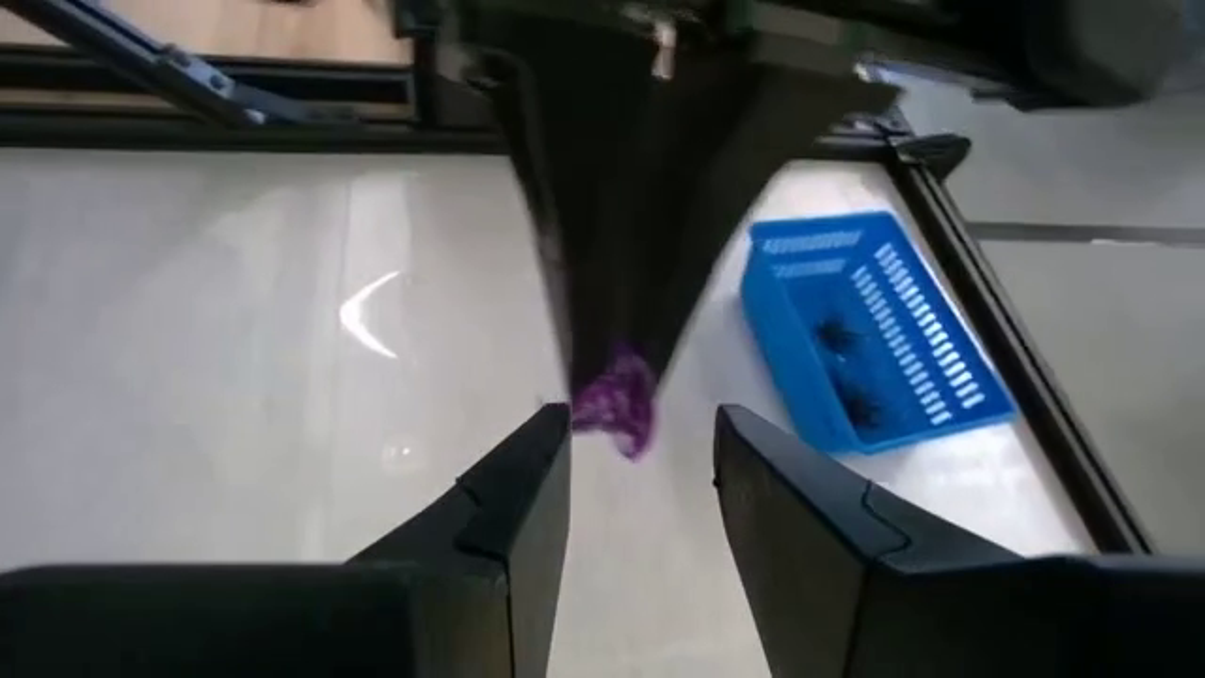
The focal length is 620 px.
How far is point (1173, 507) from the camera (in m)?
1.505
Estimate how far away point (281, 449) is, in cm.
30.7
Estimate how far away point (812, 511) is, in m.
0.072
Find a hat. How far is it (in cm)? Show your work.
Pixel: (616, 407)
Endpoints: (606, 432), (643, 360)
Apparent size = sqrt((643 - 606)^2 + (432 - 360)^2) = 81 px
Actual size ≈ 1.6 cm
Distance = focal length * actual size / apparent size = 620 * 1.6 / 81 = 12.2 cm
